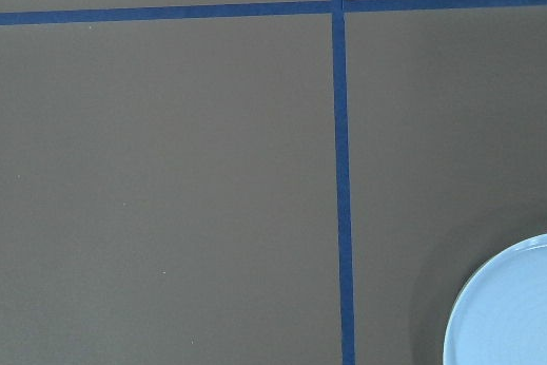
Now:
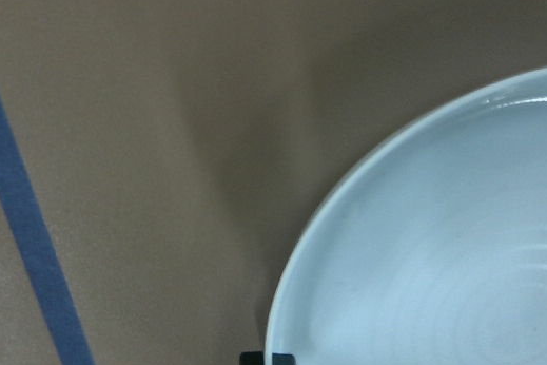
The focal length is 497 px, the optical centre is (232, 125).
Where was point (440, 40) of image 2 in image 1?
[515, 222]
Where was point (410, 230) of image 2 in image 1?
[499, 298]
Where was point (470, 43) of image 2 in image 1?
[528, 226]
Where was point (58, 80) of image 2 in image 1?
[369, 209]
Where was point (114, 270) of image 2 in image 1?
[370, 289]
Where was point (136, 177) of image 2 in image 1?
[388, 252]
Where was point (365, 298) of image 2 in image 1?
[477, 324]
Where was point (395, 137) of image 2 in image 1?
[495, 257]
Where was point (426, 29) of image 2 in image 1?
[510, 217]
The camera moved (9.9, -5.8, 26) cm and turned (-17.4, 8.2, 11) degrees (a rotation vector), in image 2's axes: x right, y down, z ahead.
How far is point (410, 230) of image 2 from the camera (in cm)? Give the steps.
In image 1: (499, 298)
Lens distortion: small
With the camera's turn undone = (499, 298) rotated by (17.4, -8.2, -11) degrees = (416, 94)
Shift in y = 94 − 230 = -136 px
Pixels from centre = 94 − 125 = -31 px
Depth = (focal length × move down − pixels from centre × move ahead) ÷ shift = (497 × (-5.8) − (-31) × 26) ÷ (-136) = (-2882.6 − (-806)) ÷ (-136) = -2076.6 ÷ (-136) = 15.3 cm
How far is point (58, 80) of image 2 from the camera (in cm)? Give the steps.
In image 1: (369, 209)
Lens distortion: small
With the camera's turn undone = (369, 209) rotated by (17.4, -8.2, -11) degrees = (294, 37)
Shift in x = 294 − 58 = 236 px
Pixels from centre = 294 − 232 = 62 px
Depth = (focal length × move right − pixels from centre × move ahead) ÷ shift = (497 × 9.9 − 62 × 26) ÷ 236 = (4920.3 − 1612) ÷ 236 = 3308.3 ÷ 236 = 14.0 cm
